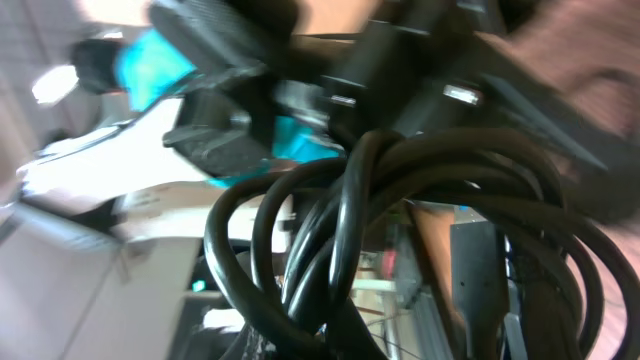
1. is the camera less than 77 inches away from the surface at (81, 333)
no
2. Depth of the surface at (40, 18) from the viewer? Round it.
Looks like 98 inches.
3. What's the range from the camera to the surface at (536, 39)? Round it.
It's 10 inches away.
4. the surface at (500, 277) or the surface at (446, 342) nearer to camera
The surface at (500, 277) is in front.
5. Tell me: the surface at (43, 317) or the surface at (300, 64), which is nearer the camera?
the surface at (300, 64)
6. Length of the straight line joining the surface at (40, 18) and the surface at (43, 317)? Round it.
Approximately 95 inches.
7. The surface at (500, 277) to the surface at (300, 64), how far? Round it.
Around 5 inches.
